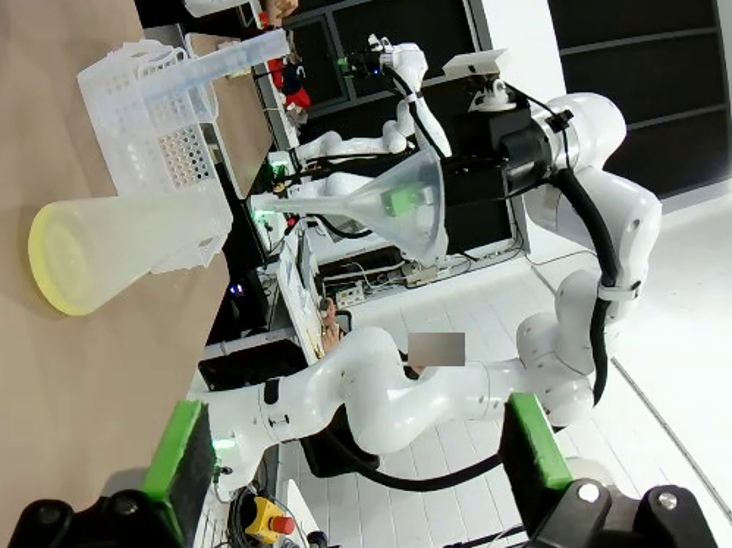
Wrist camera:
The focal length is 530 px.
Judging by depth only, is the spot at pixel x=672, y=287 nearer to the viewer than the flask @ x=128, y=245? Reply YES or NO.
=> NO
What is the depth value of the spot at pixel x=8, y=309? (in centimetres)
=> 33.6
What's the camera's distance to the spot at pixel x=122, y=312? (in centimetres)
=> 52.5
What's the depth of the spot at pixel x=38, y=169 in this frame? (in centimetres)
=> 42.0
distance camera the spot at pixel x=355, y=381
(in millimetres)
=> 846
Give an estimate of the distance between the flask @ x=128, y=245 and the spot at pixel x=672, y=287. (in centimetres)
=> 455.4
